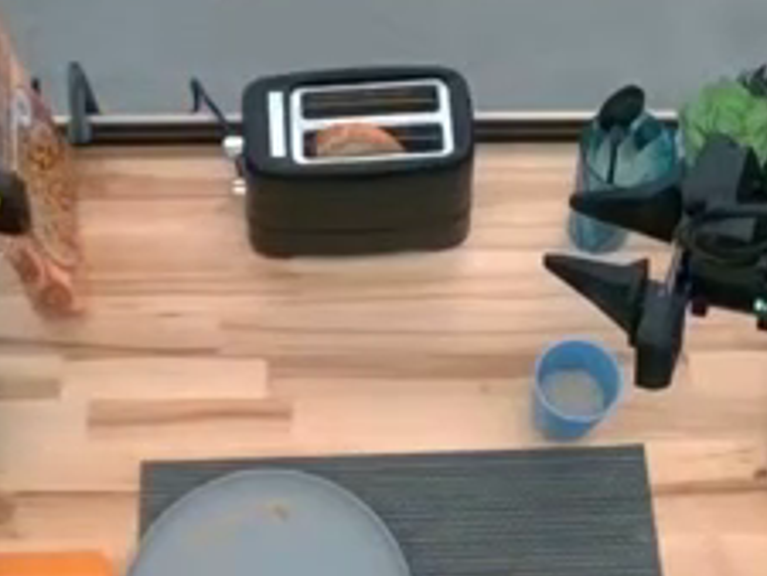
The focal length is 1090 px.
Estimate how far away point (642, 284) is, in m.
0.655
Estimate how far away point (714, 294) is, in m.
0.667
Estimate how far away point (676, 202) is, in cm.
71.3
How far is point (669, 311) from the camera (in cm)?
62.9
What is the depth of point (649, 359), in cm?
63.4
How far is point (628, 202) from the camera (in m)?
0.722
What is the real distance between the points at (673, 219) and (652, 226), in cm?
1.6
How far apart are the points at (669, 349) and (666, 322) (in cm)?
1.6
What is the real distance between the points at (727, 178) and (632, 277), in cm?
8.2
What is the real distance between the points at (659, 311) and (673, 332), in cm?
1.4
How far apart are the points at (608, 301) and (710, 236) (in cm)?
9.5
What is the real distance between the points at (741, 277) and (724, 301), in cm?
2.2
